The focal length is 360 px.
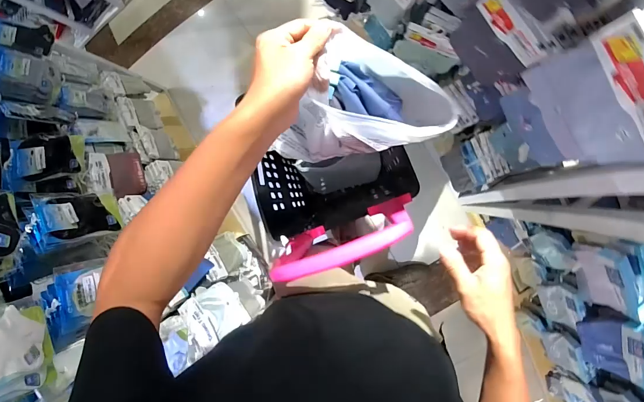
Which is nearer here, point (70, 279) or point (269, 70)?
point (269, 70)

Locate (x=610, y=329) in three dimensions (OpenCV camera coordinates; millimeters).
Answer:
(503, 196, 435)

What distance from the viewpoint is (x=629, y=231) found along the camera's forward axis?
0.424 meters

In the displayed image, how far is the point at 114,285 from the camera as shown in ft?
0.893

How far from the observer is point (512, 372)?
0.345m

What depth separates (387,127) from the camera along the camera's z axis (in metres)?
0.455

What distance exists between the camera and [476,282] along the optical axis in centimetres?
38.1

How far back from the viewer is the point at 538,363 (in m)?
1.354

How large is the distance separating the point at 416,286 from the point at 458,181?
494 millimetres

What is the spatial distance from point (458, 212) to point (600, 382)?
1001 mm

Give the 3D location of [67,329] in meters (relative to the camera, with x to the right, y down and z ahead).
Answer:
(-0.433, 0.193, 0.456)

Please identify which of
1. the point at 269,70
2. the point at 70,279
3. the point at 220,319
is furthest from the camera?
the point at 220,319

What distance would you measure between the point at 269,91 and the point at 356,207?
4.160 ft

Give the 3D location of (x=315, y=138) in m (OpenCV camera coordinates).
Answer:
(-0.009, -0.091, 0.516)

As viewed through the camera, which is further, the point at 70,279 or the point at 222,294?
the point at 222,294

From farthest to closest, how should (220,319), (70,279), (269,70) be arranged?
(220,319), (70,279), (269,70)

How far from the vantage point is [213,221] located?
0.322 m

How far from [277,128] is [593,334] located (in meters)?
0.629

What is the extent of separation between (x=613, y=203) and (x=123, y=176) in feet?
3.860

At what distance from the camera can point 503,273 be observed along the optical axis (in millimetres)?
384

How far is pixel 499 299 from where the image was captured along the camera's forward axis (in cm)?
36.9

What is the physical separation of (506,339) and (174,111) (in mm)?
1758
